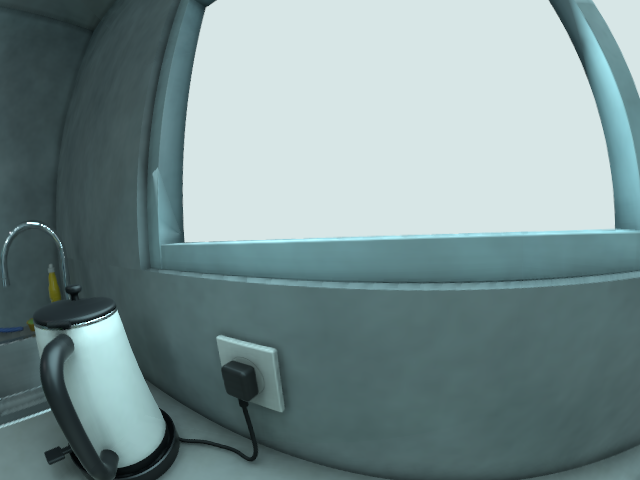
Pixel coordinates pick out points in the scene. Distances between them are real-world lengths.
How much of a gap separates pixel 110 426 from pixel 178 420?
0.536 ft

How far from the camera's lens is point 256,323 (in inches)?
10.02

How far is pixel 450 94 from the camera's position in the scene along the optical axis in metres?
0.23

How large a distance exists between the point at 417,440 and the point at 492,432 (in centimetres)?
7.7

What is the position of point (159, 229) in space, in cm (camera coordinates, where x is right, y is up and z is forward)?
(-25.3, 1.7, 35.3)

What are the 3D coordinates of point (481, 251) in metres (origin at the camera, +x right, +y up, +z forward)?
(0.134, -0.010, 0.185)

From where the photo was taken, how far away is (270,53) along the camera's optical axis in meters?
0.31

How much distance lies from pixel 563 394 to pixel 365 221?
28.1 centimetres

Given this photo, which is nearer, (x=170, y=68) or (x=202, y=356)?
(x=202, y=356)

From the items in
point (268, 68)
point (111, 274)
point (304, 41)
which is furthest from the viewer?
point (111, 274)

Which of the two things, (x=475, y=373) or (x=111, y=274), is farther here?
(x=111, y=274)

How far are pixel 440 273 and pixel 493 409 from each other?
0.14m

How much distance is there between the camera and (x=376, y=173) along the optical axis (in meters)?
0.27

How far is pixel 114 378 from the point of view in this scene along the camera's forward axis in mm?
188

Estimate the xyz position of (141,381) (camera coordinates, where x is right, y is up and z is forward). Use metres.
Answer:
(-0.224, -0.177, 0.235)

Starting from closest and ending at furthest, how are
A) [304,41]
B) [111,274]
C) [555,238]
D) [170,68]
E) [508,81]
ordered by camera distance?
[555,238] < [508,81] < [304,41] < [170,68] < [111,274]

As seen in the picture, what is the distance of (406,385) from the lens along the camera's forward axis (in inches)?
7.66

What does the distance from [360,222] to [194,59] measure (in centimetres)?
46.4

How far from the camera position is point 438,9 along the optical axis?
212mm

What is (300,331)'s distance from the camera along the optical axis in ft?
0.77

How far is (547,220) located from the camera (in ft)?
0.64

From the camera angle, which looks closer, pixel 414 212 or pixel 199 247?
pixel 414 212

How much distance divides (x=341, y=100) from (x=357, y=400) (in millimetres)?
327
